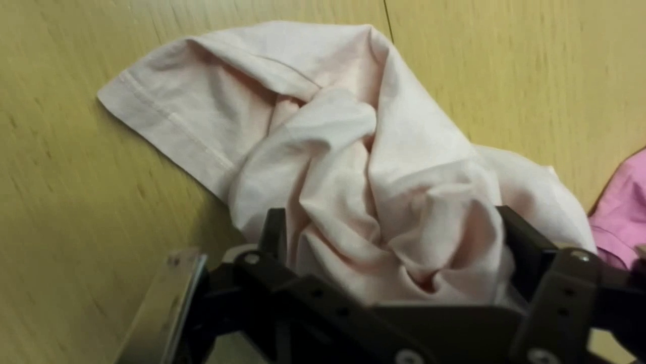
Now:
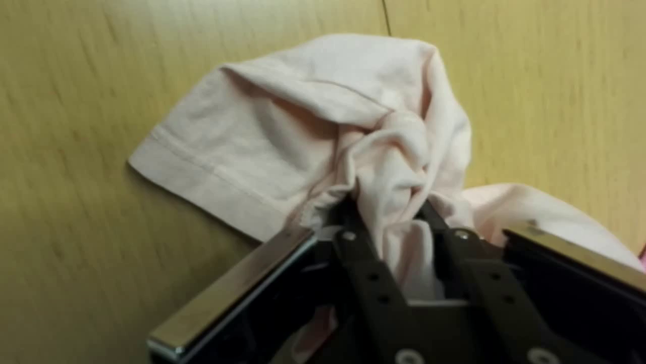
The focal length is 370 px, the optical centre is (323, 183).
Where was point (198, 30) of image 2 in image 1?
[239, 17]
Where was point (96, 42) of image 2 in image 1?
[164, 30]
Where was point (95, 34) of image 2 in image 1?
[163, 23]
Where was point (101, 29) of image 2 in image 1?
[168, 19]
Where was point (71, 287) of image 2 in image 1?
[149, 221]
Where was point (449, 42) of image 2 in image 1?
[435, 20]
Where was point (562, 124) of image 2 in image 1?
[530, 86]
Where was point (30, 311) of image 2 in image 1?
[120, 239]
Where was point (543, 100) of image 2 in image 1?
[514, 67]
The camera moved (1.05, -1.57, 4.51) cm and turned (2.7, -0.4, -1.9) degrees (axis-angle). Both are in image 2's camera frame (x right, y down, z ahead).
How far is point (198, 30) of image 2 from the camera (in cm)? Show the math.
Same point in image 1: (239, 17)
Lens distortion: small
Without the rotation = (239, 17) rotated by (-2.7, 0.4, 1.9) degrees = (248, 35)
Disparity in x = 248 − 198 = 50 px
Pixels from centre = 248 − 323 = -75 px
Depth = (focal length × move right − pixels from centre × move ahead) / disparity = (370 × 1.05 − (-75) × 4.51) / 50 = (388.5 − (-338.25)) / 50 = 726.75 / 50 = 14.5 cm
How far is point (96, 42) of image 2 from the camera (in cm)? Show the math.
Same point in image 1: (164, 30)
Lens distortion: small
Without the rotation = (164, 30) rotated by (-2.7, 0.4, 1.9) degrees = (175, 45)
Disparity in x = 175 − 96 = 79 px
Pixels from centre = 175 − 323 = -148 px
Depth = (focal length × move right − pixels from centre × move ahead) / disparity = (370 × 1.05 − (-148) × 4.51) / 79 = (388.5 − (-667.48)) / 79 = 1055.98 / 79 = 13.4 cm
